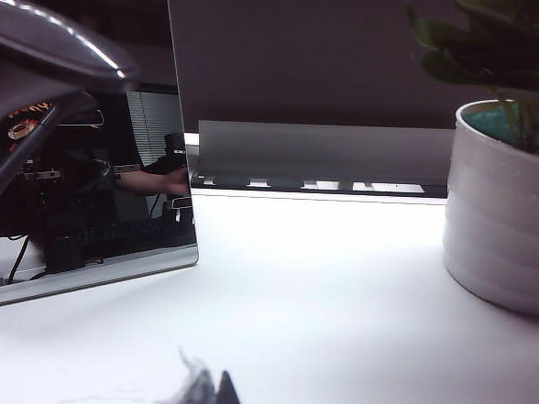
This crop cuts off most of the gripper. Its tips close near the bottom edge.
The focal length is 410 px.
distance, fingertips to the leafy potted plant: 287 millimeters
